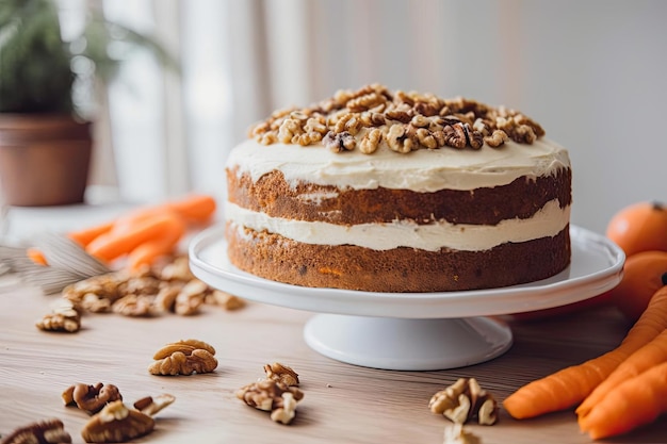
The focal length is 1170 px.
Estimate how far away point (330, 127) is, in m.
0.711
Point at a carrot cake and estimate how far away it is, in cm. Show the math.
Location: (400, 194)
Opposite edges: (227, 194), (569, 197)
Apparent size = sqrt((569 - 227)^2 + (197 - 194)^2) = 342 px
Physical size ≈ 20.0 cm
Depth = focal length * physical size / apparent size = 1170 * 20.0 / 342 = 68.4 cm
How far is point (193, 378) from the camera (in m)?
0.678
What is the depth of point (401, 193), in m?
0.664
